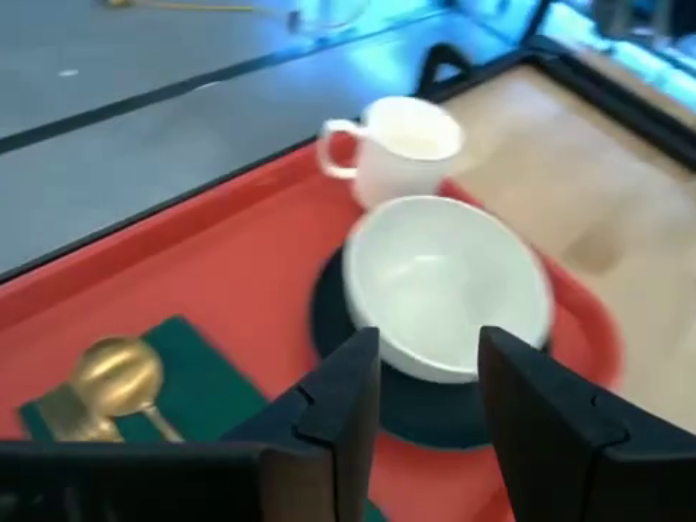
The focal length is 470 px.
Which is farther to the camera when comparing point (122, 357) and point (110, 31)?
point (110, 31)

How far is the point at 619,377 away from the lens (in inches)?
15.81

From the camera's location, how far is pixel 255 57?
7.172ft

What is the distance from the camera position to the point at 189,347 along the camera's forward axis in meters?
0.349

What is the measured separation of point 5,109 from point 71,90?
0.755 feet

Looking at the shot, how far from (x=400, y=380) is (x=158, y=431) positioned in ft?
0.559

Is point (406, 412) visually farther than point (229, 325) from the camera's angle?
No

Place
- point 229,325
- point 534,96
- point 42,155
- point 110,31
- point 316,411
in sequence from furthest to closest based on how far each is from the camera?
point 110,31 → point 42,155 → point 534,96 → point 229,325 → point 316,411

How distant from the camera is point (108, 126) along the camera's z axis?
5.766 feet

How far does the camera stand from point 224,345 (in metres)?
0.362

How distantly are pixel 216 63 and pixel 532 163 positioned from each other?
74.08 inches

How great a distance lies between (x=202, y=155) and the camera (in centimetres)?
174.6

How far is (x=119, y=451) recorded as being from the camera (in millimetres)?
36

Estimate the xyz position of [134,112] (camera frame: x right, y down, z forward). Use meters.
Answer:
(-0.812, -0.565, 1.825)

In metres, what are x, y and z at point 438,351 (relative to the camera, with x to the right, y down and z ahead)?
(0.070, 0.070, 0.358)

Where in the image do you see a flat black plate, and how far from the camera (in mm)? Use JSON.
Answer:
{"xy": [332, 313], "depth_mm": 370}

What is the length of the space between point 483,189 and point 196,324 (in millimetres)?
340

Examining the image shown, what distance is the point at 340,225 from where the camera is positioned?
0.455m
